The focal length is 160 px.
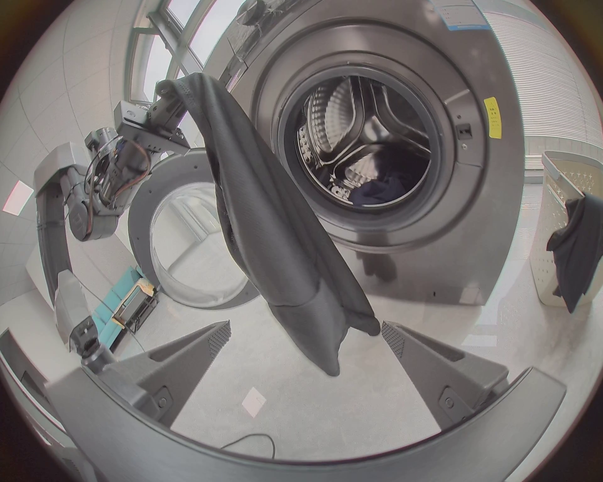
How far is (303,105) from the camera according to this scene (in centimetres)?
26.5

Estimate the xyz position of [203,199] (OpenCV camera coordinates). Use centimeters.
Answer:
(-22.3, -9.3, 32.8)

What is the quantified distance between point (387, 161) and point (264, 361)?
2.771 ft

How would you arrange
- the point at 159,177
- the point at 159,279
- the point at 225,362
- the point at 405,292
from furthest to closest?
the point at 225,362, the point at 405,292, the point at 159,279, the point at 159,177

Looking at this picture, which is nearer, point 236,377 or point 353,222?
point 353,222

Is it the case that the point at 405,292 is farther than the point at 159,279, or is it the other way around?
the point at 405,292

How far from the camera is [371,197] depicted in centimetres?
39.4

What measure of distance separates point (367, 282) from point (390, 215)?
26.4 centimetres

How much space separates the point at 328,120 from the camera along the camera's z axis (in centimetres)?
48.3

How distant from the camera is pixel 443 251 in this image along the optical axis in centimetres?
27.2

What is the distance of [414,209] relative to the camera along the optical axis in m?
0.261

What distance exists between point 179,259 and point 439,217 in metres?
0.586

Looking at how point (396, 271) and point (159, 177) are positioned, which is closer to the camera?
point (159, 177)

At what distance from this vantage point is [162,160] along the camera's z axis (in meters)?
0.274

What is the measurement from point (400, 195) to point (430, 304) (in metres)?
0.345

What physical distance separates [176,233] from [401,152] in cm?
67.2

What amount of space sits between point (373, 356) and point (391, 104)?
0.721m

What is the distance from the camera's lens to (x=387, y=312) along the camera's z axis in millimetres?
467

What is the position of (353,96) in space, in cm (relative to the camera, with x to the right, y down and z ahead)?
(15.5, -43.6, 37.9)

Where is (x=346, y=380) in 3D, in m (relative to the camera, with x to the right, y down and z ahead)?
(0.126, 0.398, 0.365)

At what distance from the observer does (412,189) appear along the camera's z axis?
0.303 meters

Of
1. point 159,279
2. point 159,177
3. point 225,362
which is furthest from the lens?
point 225,362

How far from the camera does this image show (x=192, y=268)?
37.7 centimetres
